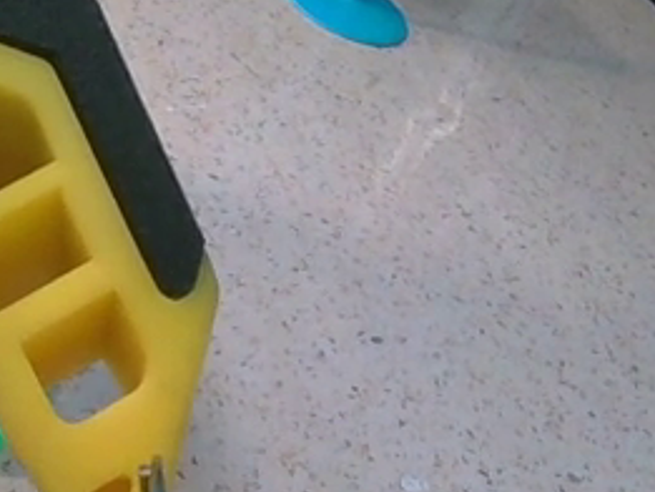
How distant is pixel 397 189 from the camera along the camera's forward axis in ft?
1.498

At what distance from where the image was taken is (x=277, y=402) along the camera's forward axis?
0.328m

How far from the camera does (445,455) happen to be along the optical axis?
0.346 metres

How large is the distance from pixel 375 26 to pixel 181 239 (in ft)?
1.589

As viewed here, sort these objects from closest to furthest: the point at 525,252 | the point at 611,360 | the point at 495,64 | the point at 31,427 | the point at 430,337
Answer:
the point at 31,427 < the point at 430,337 < the point at 611,360 < the point at 525,252 < the point at 495,64

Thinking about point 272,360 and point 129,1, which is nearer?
point 272,360

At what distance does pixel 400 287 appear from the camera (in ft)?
1.328

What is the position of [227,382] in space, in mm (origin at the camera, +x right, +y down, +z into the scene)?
(-34, 46, 325)

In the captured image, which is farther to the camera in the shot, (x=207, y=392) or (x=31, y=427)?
(x=207, y=392)

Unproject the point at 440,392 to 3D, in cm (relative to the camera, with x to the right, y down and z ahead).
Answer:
(4.0, 5.4, 36.9)

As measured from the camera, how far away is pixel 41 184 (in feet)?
0.297

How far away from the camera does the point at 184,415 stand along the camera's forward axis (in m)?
0.098

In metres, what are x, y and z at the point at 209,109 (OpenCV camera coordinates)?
(-0.053, -0.060, 0.440)

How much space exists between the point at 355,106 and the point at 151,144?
0.406m

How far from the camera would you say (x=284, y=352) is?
0.347 m

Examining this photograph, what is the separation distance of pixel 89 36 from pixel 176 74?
364 mm

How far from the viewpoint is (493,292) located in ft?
1.411

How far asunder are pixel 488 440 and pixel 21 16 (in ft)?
0.977

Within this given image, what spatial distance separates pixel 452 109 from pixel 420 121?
0.103 feet

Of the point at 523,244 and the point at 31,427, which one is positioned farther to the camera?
the point at 523,244

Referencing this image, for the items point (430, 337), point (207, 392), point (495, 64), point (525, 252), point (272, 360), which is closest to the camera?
point (207, 392)

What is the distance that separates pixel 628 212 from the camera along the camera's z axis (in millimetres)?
535
